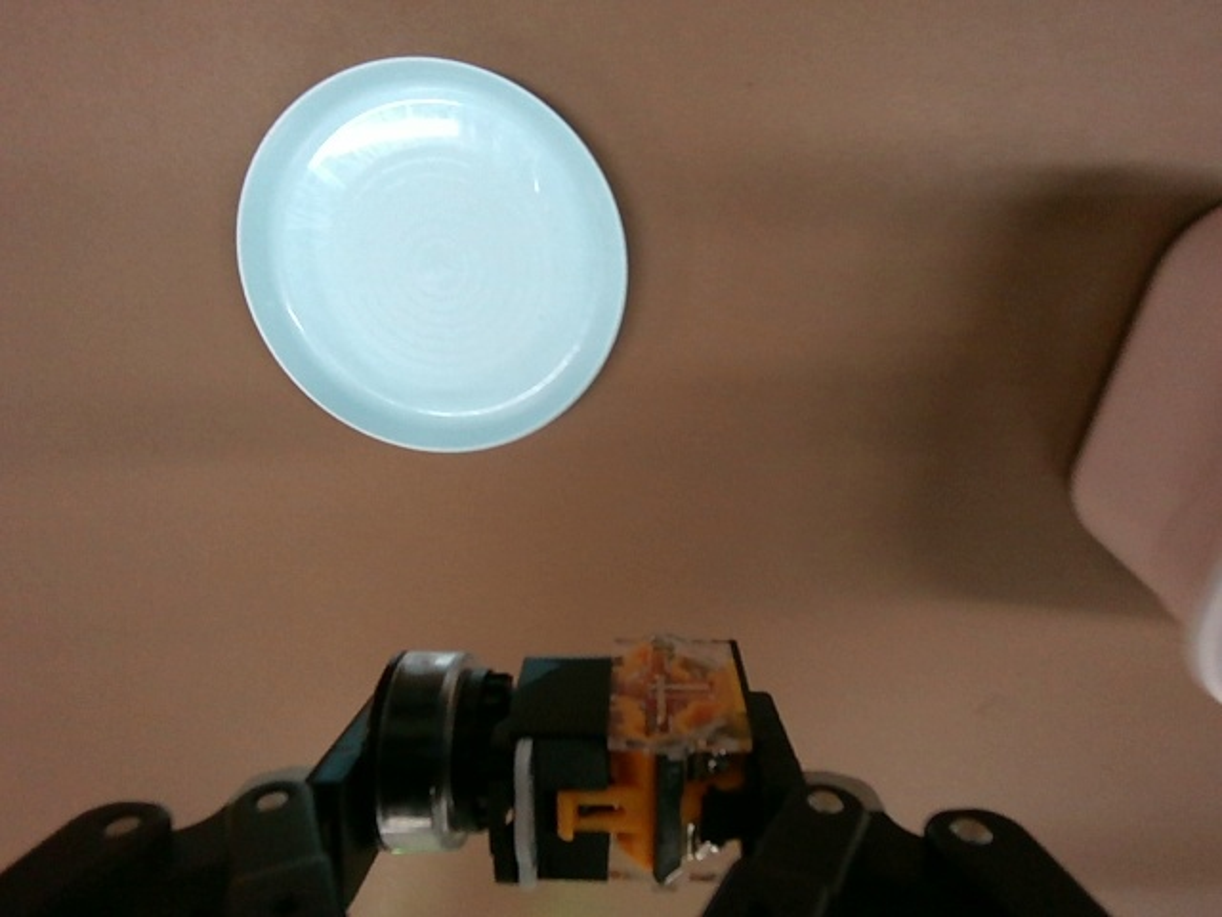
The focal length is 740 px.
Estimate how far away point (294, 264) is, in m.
0.36
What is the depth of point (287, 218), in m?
0.35
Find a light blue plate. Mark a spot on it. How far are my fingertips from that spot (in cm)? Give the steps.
Where the fingertips would meet: pixel (570, 746), depth ≈ 16.4 cm
Light blue plate: pixel (434, 256), depth ≈ 36.5 cm
Forward = object depth - fingertip depth = 36.5 - 16.4 = 20.1 cm
Right of the fingertips ≈ -8.0 cm
Down from the fingertips ≈ -16.6 cm
Distance = √(forward² + right² + down²) = √(20.1² + (-8.0)² + (-16.6)²) = 27.3 cm
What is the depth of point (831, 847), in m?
0.10
